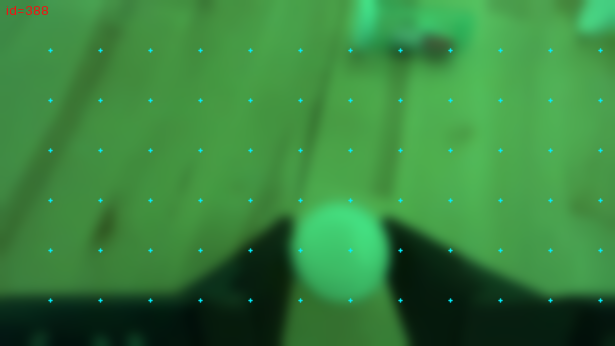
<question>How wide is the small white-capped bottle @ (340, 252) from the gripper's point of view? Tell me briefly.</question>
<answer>My estimate is 25 millimetres.</answer>
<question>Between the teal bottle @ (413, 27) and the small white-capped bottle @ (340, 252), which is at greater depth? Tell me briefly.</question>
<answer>The teal bottle.</answer>
